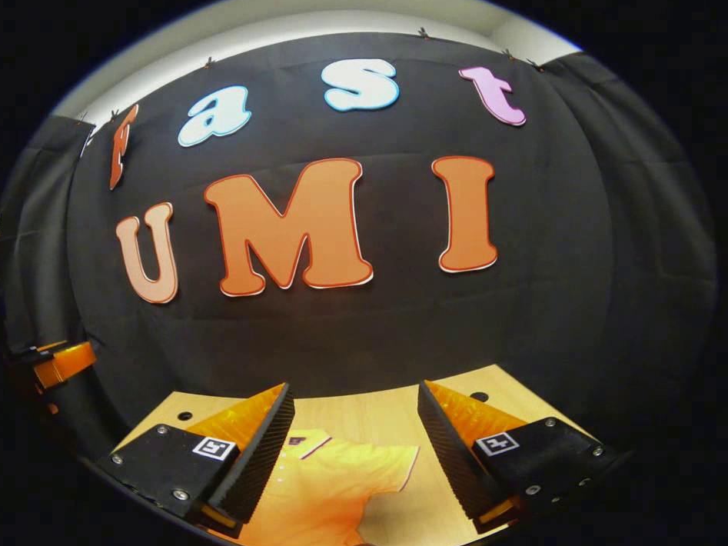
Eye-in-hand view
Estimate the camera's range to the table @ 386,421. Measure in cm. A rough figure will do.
The z-distance from the camera to the table @ 386,421 is 48 cm.
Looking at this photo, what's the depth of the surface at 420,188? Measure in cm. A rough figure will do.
The camera is separated from the surface at 420,188 by 49 cm.
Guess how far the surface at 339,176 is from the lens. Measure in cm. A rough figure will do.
Relative to the camera, the surface at 339,176 sits at a depth of 47 cm.
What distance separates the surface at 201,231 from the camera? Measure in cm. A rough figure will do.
In this image, the depth of the surface at 201,231 is roughly 48 cm.
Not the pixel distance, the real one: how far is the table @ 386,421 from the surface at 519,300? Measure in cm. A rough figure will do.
From the table @ 386,421 to the surface at 519,300 it is 50 cm.
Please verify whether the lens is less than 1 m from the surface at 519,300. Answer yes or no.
yes
